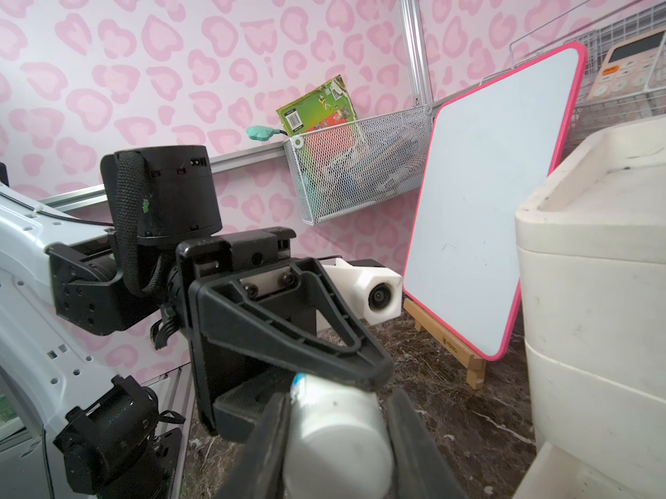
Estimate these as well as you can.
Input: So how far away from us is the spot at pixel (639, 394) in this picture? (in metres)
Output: 0.163 metres.
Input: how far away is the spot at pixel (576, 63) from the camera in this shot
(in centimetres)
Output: 28.8 centimetres.
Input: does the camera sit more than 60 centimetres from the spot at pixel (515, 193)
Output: No.
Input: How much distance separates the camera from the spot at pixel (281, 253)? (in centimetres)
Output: 15.6 centimetres.
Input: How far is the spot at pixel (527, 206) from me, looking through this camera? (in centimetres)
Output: 20.1 centimetres.
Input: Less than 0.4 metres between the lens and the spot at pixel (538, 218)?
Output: Yes.
